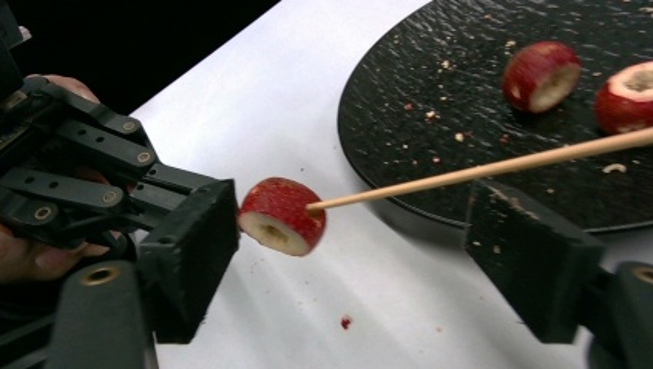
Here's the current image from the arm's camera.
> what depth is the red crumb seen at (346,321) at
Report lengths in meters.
0.151
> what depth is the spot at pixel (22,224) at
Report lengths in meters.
0.130
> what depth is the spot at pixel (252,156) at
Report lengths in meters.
0.270
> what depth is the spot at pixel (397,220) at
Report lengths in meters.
0.173
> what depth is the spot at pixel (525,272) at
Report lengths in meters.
0.075
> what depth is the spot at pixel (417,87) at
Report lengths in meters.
0.214
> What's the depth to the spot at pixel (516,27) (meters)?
0.207
